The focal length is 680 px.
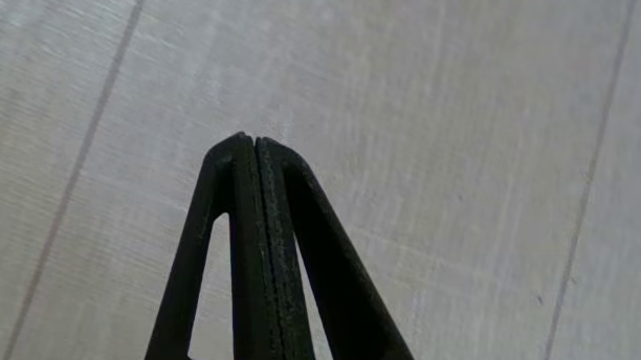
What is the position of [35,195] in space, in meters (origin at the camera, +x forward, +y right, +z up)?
(0.241, -0.107, -0.005)

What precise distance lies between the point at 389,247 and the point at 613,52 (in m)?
0.135

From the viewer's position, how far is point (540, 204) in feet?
1.022

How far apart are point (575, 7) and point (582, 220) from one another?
0.093m

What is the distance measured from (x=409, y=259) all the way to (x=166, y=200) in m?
0.103

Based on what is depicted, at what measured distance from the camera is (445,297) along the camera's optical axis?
0.294 metres

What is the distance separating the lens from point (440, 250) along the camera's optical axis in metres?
0.295

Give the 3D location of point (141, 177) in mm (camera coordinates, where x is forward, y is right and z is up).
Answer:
(257, -70, 2)

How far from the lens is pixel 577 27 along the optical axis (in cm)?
32.5

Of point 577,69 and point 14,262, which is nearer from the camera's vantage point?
point 14,262

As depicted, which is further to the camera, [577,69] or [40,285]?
[577,69]

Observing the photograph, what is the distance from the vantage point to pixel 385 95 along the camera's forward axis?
292mm

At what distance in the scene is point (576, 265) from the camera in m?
0.315

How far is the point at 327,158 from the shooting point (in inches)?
11.16

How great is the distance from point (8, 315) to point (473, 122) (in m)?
0.202

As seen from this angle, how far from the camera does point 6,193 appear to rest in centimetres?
23.7

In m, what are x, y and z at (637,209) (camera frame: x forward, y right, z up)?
(0.328, 0.134, -0.013)

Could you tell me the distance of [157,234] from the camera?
25.8 centimetres

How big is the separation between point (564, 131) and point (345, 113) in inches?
3.87

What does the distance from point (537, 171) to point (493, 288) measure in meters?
0.054
